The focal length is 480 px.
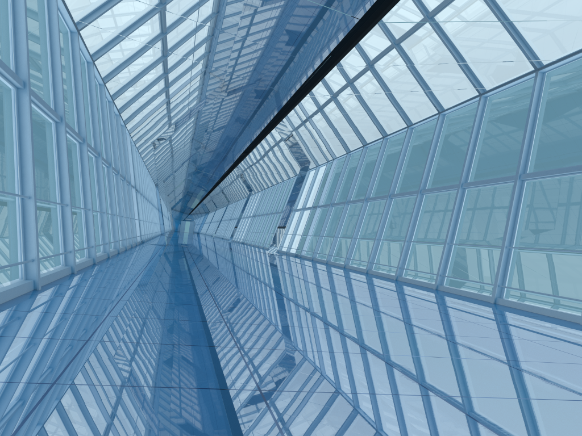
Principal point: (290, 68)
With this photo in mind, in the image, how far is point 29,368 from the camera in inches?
98.8

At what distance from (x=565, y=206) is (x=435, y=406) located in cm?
4557

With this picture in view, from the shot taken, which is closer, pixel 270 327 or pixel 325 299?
pixel 270 327

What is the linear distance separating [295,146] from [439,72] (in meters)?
8.71

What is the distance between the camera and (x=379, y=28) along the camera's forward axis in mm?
6629

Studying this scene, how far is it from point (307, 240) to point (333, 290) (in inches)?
555

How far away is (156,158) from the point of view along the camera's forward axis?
26.5 m

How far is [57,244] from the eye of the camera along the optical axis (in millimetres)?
16923

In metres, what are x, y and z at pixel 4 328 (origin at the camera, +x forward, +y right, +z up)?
(3.32, -1.97, -1.80)

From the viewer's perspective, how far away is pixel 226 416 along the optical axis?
2104mm

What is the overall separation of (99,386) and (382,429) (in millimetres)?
1355

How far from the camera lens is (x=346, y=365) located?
124 inches

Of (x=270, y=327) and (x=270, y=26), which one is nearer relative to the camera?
(x=270, y=327)

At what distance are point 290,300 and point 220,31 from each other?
4.22 m

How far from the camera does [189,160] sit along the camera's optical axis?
2381 centimetres

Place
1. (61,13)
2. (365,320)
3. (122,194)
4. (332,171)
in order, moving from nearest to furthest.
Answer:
(365,320) → (61,13) → (122,194) → (332,171)

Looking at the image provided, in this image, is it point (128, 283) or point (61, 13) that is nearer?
point (128, 283)

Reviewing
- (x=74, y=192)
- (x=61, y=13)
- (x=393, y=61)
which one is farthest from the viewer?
(x=74, y=192)

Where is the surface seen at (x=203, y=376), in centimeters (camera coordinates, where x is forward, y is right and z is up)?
(264, -48, -170)

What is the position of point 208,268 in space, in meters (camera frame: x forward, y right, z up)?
(10.16, -1.73, -4.24)

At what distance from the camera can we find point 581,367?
376 centimetres

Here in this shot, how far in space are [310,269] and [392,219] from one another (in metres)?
21.9

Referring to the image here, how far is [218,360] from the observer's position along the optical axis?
3012 mm
